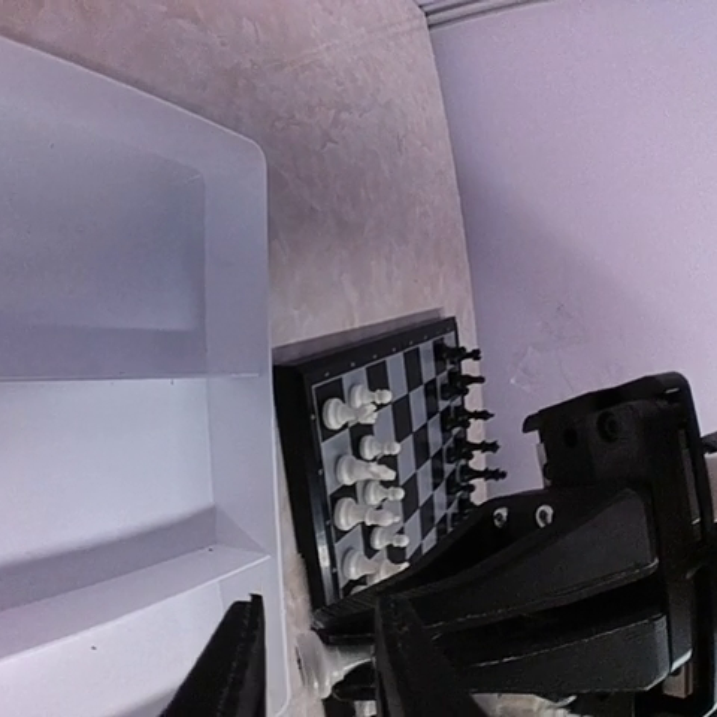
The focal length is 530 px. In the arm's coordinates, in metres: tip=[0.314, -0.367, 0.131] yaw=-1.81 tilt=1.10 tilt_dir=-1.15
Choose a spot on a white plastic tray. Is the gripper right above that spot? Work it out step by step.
White plastic tray: at (57, 504)
Going straight down, the gripper lands at: (28, 534)
Offset right in the image ≈ 0.013 m
Offset up in the image ≈ 0.009 m
Image right, in the arm's axes = (cos(yaw), sin(yaw)) = (cos(-1.81), sin(-1.81)) = (-0.237, -0.972)
Image up, in the arm's axes = (-sin(yaw), cos(yaw)) = (0.972, -0.237)
Move = offset right × image right + offset up × image up = 0.013 × (-0.237, -0.972) + 0.009 × (0.972, -0.237) = (0.006, -0.015) m
Goal = tip + move = (0.314, -0.367) + (0.006, -0.015) = (0.320, -0.382) m
Length of the move = √(0.006² + (-0.015)²) = 0.016 m
Lined up (within 0.02 m)? 0.016 < 0.02, so yes
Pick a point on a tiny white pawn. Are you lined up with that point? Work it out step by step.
Tiny white pawn: at (375, 493)
Going straight down, the gripper lands at: (28, 534)
Offset right in the image ≈ 0.220 m
Offset up in the image ≈ -0.007 m (measured parallel to the ground, though from here the point appears above the landing spot)
Image right, in the arm's axes = (cos(yaw), sin(yaw)) = (cos(-1.81), sin(-1.81)) = (-0.237, -0.972)
Image up, in the arm's axes = (-sin(yaw), cos(yaw)) = (0.972, -0.237)
Move = offset right × image right + offset up × image up = 0.220 × (-0.237, -0.972) + (-0.007) × (0.972, -0.237) = (-0.059, -0.212) m
Goal = tip + move = (0.314, -0.367) + (-0.059, -0.212) = (0.255, -0.579) m
Length of the move = √((-0.059)² + (-0.212)²) = 0.220 m
Lined up (within 0.02 m)? 0.220 ≥ 0.02, so no
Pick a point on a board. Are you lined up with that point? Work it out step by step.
Board: at (402, 362)
Going straight down, the gripper lands at: (28, 534)
Offset right in the image ≈ 0.281 m
Offset up in the image ≈ 0.083 m
Image right, in the arm's axes = (cos(yaw), sin(yaw)) = (cos(-1.81), sin(-1.81)) = (-0.237, -0.972)
Image up, in the arm's axes = (-sin(yaw), cos(yaw)) = (0.972, -0.237)
Move = offset right × image right + offset up × image up = 0.281 × (-0.237, -0.972) + 0.083 × (0.972, -0.237) = (0.014, -0.293) m
Goal = tip + move = (0.314, -0.367) + (0.014, -0.293) = (0.328, -0.660) m
Length of the move = √(0.014² + (-0.293)²) = 0.293 m
Lined up (within 0.02 m)? 0.293 ≥ 0.02, so no
